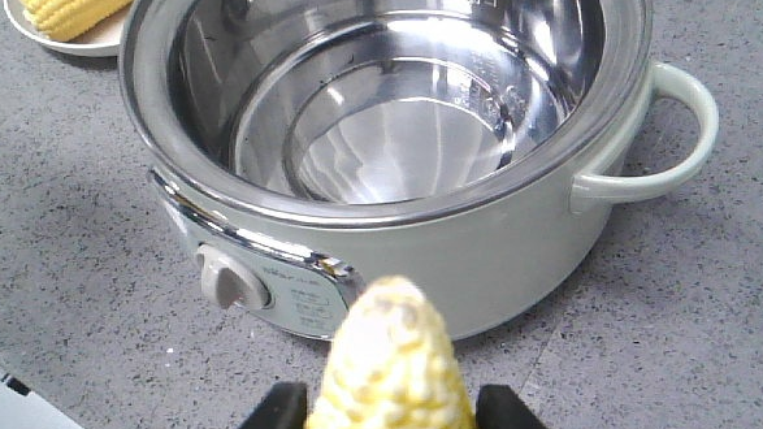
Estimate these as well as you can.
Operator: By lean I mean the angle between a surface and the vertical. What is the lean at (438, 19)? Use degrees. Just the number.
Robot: 39
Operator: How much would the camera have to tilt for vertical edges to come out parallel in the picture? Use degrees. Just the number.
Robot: 55
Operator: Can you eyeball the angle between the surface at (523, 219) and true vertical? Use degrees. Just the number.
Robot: 4
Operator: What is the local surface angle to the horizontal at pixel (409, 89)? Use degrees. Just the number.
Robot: 29
